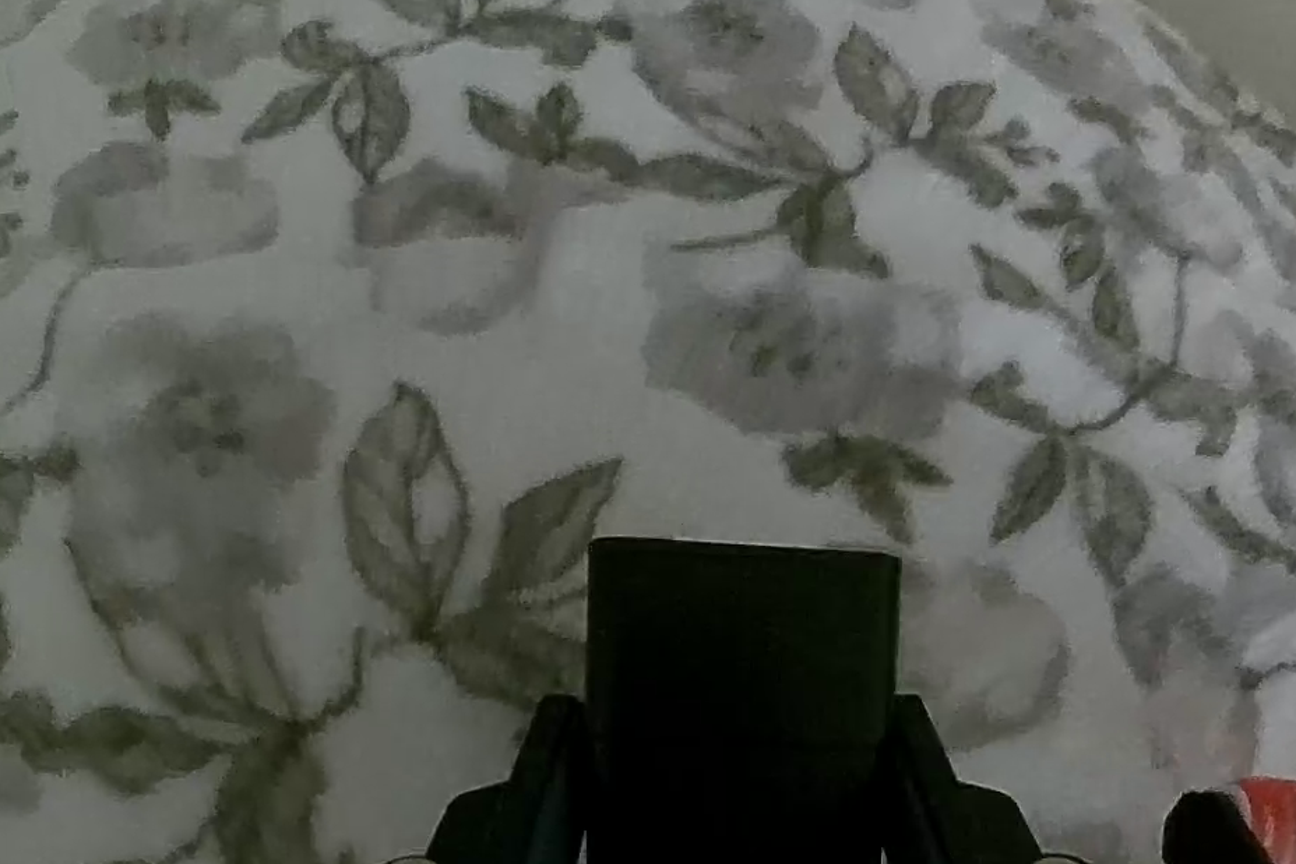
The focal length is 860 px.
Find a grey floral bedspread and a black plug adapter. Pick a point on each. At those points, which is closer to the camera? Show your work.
Grey floral bedspread: at (326, 168), depth: about 18.1 cm
Black plug adapter: at (738, 672), depth: about 10.7 cm
Compare the depths: 10.7 < 18.1
Closer: black plug adapter
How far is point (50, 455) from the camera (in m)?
0.140
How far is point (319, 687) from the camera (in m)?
0.142
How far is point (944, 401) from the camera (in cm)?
19.1
